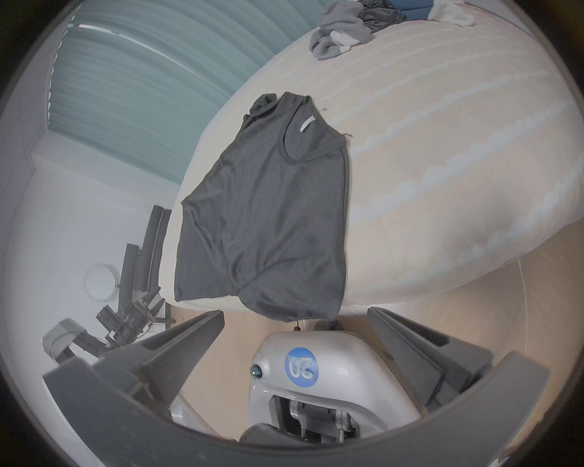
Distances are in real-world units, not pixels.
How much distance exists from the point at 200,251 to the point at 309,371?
376mm

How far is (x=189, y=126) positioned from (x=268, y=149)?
1872 millimetres

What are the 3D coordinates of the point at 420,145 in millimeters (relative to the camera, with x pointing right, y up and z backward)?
(130, 88, -118)

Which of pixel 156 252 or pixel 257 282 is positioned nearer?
pixel 257 282

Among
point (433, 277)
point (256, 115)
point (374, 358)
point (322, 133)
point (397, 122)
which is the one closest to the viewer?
point (433, 277)

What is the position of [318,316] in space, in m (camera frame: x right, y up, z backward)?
(0.030, -0.092, -0.161)

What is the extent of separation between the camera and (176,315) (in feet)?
5.550

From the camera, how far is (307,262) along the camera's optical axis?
15.8 cm

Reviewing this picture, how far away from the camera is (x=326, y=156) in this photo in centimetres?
18.6

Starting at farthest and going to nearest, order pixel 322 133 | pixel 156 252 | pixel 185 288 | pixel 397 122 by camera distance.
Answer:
pixel 156 252 → pixel 185 288 → pixel 322 133 → pixel 397 122

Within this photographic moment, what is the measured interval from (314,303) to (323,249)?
0.059 meters

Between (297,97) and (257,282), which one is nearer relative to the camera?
(257,282)

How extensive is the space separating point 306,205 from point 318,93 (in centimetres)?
25.1

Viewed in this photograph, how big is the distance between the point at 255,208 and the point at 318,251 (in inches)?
5.68

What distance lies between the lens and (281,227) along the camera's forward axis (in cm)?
20.1

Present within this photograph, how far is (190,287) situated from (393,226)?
0.457m

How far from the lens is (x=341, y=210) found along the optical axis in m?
0.151

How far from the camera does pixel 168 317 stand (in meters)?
1.630

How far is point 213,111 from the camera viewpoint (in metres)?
1.275

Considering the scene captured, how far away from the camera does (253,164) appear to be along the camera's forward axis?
0.965ft

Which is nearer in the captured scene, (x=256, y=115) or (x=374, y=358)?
(x=374, y=358)

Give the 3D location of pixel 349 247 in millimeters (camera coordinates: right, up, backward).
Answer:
(56, -13, -146)

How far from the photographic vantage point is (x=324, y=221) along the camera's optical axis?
0.161 m
